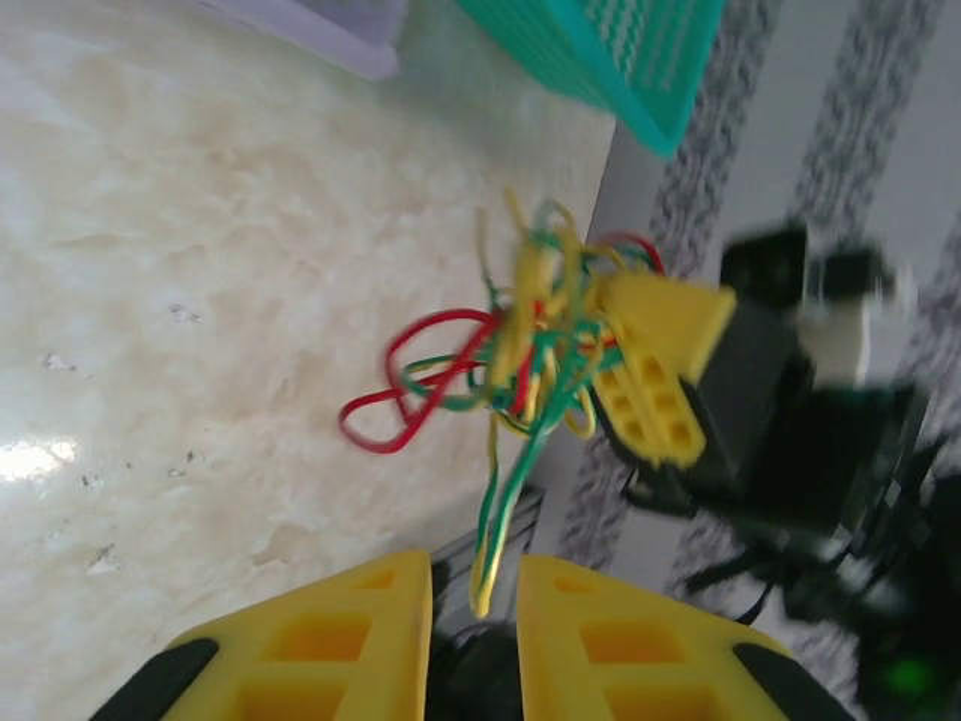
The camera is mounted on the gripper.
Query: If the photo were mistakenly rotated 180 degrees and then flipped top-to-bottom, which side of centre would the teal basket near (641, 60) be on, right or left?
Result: left
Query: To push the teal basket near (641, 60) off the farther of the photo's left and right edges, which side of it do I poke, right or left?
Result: right
